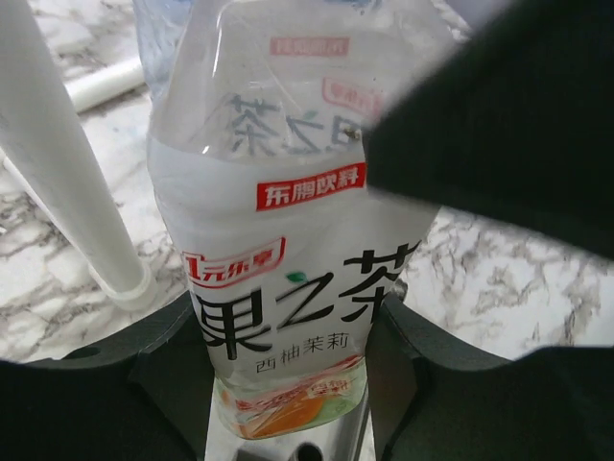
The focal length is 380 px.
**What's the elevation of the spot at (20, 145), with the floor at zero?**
20.8 centimetres

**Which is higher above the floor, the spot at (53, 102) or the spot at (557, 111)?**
the spot at (557, 111)

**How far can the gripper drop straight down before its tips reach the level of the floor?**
17.7 centimetres

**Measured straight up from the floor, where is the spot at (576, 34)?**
29.7 centimetres

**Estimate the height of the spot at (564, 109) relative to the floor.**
29.2 centimetres

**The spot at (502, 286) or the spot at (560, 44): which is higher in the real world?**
the spot at (560, 44)

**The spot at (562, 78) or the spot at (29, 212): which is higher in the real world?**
the spot at (562, 78)

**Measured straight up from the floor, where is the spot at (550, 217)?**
28.1 centimetres

